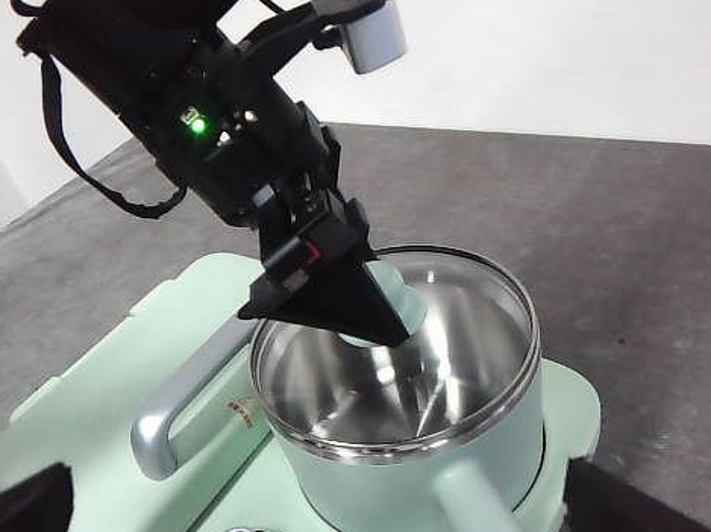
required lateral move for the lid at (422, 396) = Right.
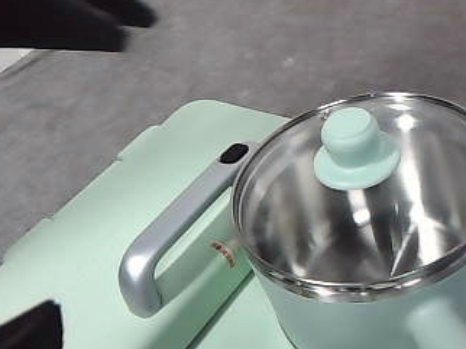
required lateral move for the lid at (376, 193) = Right.
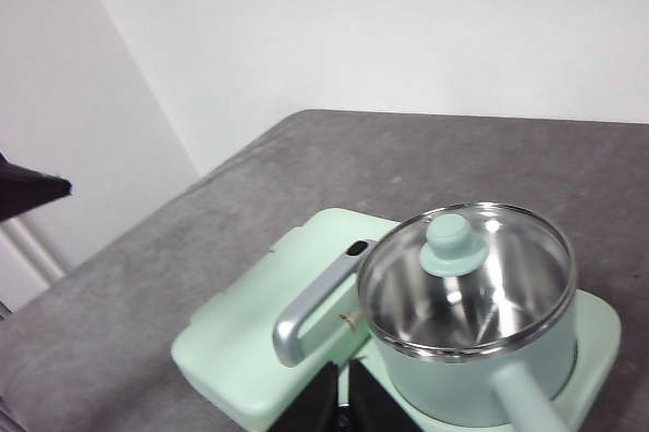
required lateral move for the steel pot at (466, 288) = Right.
